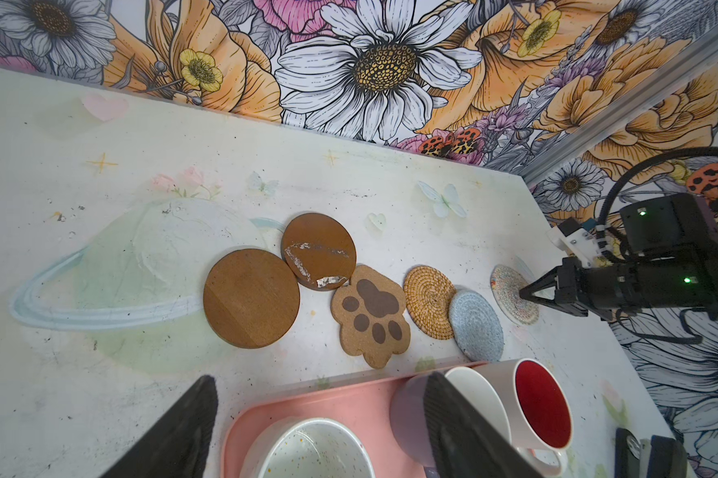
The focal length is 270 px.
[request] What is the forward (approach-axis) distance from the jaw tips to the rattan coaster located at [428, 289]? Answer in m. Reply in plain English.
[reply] Along the tool axis, the rattan coaster located at [428, 289] sits beyond the tool tip by 0.286 meters.
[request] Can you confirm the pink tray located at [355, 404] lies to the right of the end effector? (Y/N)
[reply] Y.
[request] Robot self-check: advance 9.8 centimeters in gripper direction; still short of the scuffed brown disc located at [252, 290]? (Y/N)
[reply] Y.
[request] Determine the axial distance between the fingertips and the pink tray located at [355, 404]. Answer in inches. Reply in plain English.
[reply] Counting only the direction the gripper points, the pink tray located at [355, 404] is ahead of the jaw tips by 5.3 inches.
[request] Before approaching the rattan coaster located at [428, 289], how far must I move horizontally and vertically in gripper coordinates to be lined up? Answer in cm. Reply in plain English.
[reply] In gripper coordinates, pointing the fingers straight at the rattan coaster located at [428, 289] calls for a shift of 17.1 centimeters to the right and 17.5 centimeters down.
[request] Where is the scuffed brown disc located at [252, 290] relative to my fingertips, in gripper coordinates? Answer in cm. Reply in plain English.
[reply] The fingertips will meet the scuffed brown disc located at [252, 290] after a gripper-frame move of 7.8 centimeters to the left, 10.8 centimeters down and 19.8 centimeters forward.
